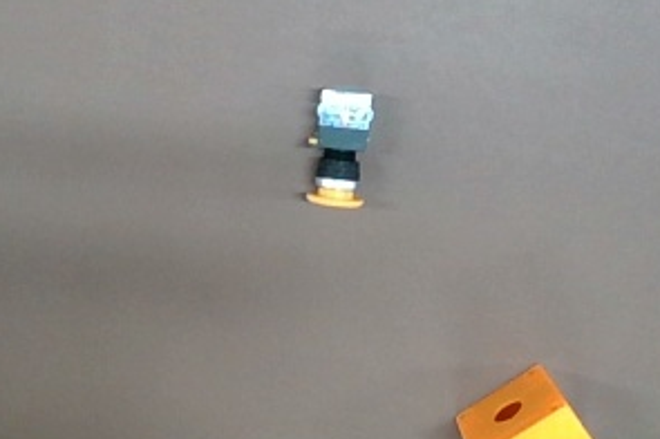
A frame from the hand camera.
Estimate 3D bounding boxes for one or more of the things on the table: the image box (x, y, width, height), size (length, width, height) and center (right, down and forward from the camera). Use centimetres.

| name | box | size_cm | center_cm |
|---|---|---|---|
| small toy figure | [307, 90, 67, 118] | [7.5, 3.5, 2.8] | [0.7, -4.8, 57.9] |

